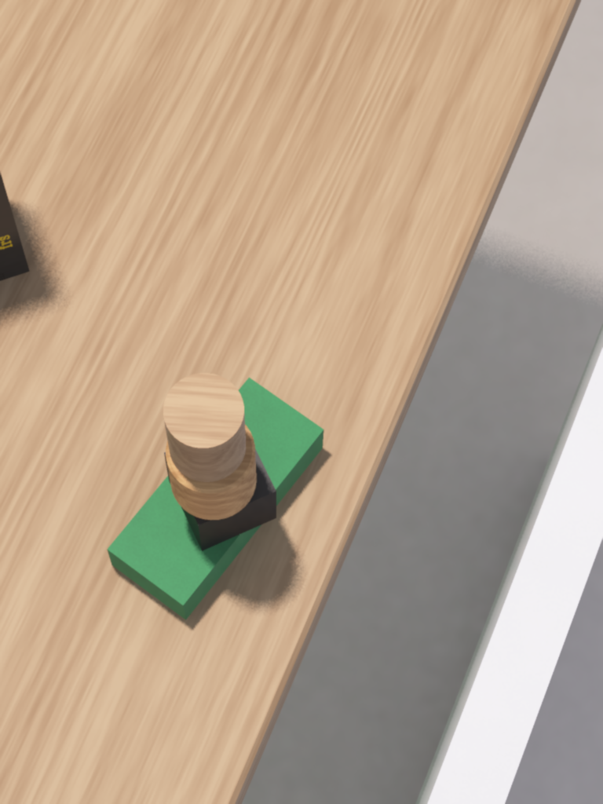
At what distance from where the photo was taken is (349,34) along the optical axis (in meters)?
0.773

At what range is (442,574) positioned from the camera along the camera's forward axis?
146.3cm

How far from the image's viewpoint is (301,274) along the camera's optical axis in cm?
73.0

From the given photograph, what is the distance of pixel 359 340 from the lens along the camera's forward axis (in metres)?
0.719

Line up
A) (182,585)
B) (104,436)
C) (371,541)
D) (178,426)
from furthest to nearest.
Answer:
1. (371,541)
2. (104,436)
3. (182,585)
4. (178,426)

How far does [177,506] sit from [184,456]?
82 mm

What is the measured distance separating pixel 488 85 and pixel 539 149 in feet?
2.833

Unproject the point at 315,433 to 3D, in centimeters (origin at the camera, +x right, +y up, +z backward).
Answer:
(0.5, -1.2, -68.2)

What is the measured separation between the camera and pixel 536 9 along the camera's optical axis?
0.779 m

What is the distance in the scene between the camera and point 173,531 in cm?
66.7

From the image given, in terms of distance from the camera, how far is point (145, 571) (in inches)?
26.04

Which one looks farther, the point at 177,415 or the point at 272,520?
the point at 272,520

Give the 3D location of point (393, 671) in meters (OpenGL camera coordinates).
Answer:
(0.074, -0.215, -1.432)

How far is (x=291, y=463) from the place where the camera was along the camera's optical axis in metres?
0.678

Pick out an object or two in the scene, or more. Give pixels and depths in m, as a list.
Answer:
- cylinder (205, 426): 0.582 m

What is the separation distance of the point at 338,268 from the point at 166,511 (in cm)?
13.1

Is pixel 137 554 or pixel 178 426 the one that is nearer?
pixel 178 426

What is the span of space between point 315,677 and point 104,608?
77.0cm
